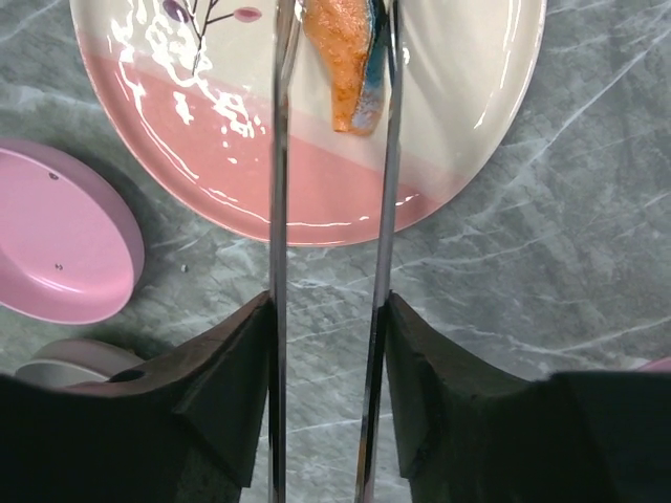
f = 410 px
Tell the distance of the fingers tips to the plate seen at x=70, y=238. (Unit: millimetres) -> Right now, the plate seen at x=70, y=238 is 181 millimetres from the gripper tips.
